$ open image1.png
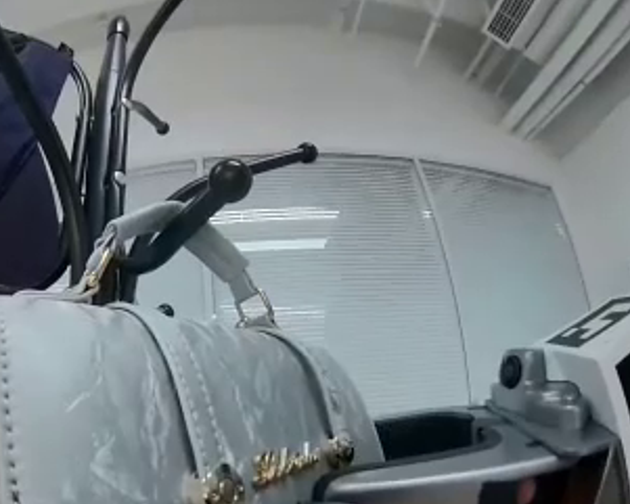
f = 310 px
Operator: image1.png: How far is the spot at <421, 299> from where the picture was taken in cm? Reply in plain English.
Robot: Close to 148 centimetres.
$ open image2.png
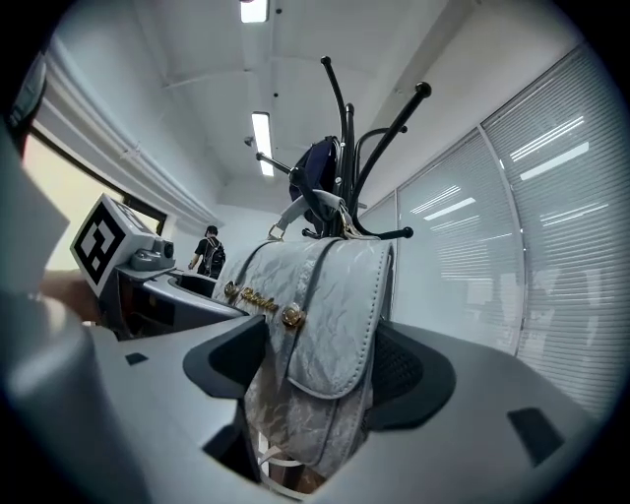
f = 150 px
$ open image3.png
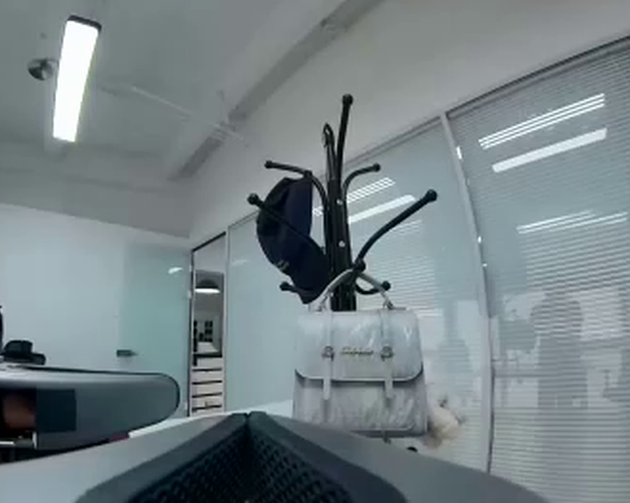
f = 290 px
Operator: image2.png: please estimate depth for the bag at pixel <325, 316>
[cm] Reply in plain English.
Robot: It's roughly 8 centimetres from the lens.
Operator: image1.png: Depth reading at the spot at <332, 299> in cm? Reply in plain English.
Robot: Somewhere near 136 centimetres.
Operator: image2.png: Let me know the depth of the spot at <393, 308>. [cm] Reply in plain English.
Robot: That's 134 centimetres.
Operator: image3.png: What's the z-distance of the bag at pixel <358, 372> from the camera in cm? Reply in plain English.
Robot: The camera is 40 centimetres from the bag at pixel <358, 372>.
